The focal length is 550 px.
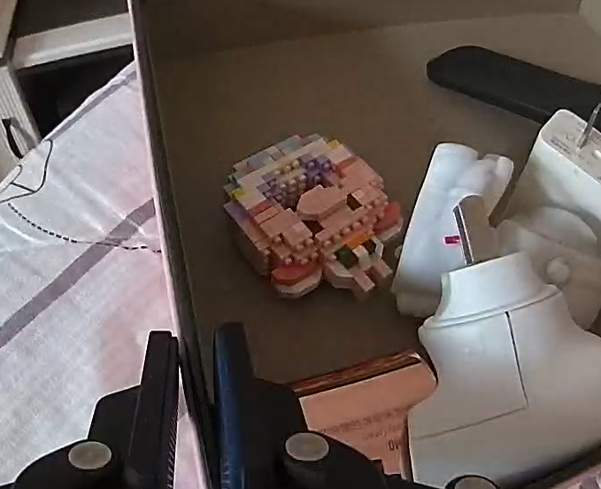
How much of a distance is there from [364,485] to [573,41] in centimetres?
29.8

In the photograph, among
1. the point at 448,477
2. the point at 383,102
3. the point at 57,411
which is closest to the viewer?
the point at 448,477

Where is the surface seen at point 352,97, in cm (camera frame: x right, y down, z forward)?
(2.4, -6.4, 23.4)

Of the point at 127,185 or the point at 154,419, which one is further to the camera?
the point at 127,185

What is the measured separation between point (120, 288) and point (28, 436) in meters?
0.060

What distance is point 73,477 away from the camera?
69 mm

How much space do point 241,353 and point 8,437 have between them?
93mm

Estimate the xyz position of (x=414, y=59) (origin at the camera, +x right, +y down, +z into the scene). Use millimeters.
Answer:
(59, -88, 254)

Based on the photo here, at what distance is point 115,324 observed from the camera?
6.71 inches

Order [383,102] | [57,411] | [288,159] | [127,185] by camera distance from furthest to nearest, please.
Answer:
[383,102] → [127,185] → [288,159] → [57,411]

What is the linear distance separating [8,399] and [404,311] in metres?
0.127

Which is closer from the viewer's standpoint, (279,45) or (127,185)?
(127,185)

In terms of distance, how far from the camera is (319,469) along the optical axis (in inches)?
3.03

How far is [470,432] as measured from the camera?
10.3 cm

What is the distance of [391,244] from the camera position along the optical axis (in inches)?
7.06

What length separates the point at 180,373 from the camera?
0.113m

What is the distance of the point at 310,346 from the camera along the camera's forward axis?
6.41 inches

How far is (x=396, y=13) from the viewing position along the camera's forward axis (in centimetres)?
26.4

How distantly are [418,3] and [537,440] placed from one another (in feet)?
0.758

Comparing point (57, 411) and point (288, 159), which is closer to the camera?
point (57, 411)

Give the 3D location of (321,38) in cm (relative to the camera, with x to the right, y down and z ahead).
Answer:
(1.3, -10.2, 26.0)

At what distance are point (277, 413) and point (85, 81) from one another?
2.981 feet

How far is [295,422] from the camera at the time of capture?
9.2 cm
